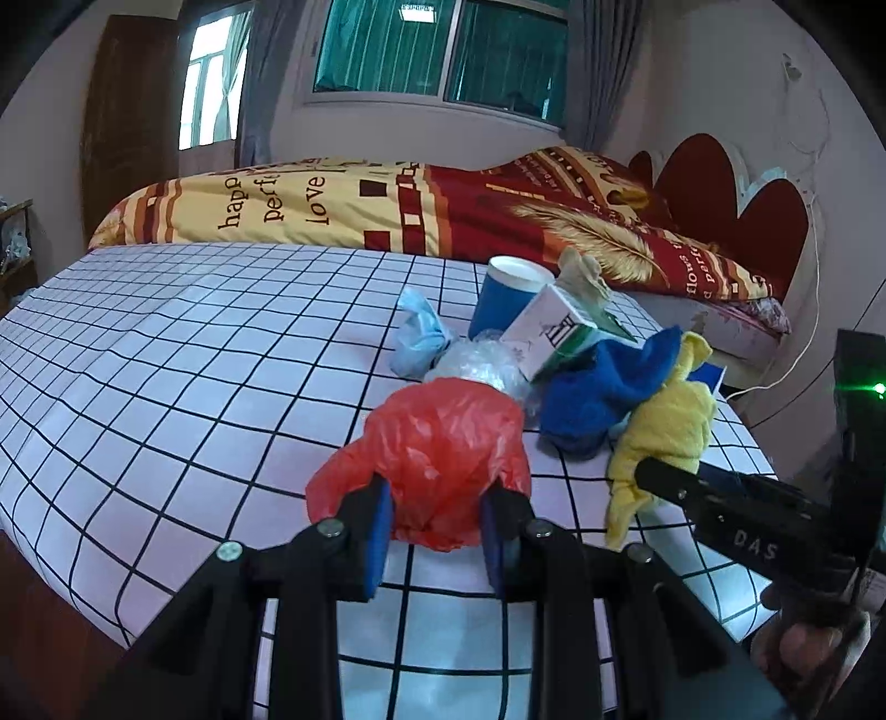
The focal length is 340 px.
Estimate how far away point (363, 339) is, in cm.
29.3
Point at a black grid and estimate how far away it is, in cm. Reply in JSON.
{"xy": [176, 388], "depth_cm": 20.3}
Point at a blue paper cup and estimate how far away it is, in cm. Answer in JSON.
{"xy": [515, 281], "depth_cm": 23.4}
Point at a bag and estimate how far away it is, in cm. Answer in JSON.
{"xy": [441, 438], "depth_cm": 10.3}
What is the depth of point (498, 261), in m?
0.253
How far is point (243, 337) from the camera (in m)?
0.269
